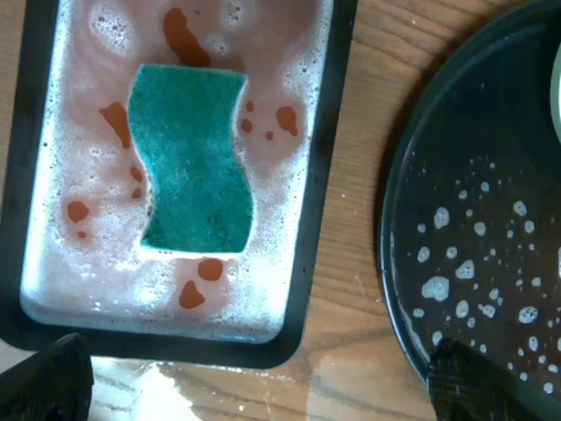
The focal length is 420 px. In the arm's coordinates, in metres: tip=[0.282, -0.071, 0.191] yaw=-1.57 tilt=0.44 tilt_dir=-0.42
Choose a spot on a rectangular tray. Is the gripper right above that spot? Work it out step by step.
Rectangular tray: at (28, 334)
Going straight down, the gripper lands at: (205, 246)
Gap right in the picture ≈ -0.107 m
Gap up in the picture ≈ -0.052 m
Picture right, in the arm's axes = (cos(yaw), sin(yaw)) = (cos(-1.57), sin(-1.57)) = (0.001, -1.000)
Picture up, in the arm's axes = (-sin(yaw), cos(yaw)) = (1.000, 0.001)
Move = gap right × picture right + gap up × picture up = -0.107 × (0.001, -1.000) + (-0.052) × (1.000, 0.001) = (-0.052, 0.107) m
Target = tip + move = (0.282, -0.071) + (-0.052, 0.107) = (0.230, 0.036) m
Distance to move = √((-0.052)² + 0.107²) = 0.119 m
Lined up (within 0.02 m)? 0.119 ≥ 0.02, so no
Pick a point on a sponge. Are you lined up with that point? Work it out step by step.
Sponge: at (182, 96)
Going straight down, the gripper lands at: (205, 246)
Gap right in the picture ≈ -0.015 m
Gap up in the picture ≈ 0.095 m
Picture right, in the arm's axes = (cos(yaw), sin(yaw)) = (cos(-1.57), sin(-1.57)) = (0.001, -1.000)
Picture up, in the arm's axes = (-sin(yaw), cos(yaw)) = (1.000, 0.001)
Move = gap right × picture right + gap up × picture up = -0.015 × (0.001, -1.000) + 0.095 × (1.000, 0.001) = (0.095, 0.015) m
Target = tip + move = (0.282, -0.071) + (0.095, 0.015) = (0.377, -0.056) m
Distance to move = √(0.095² + 0.015²) = 0.096 m
Lined up (within 0.02 m)? 0.096 ≥ 0.02, so no
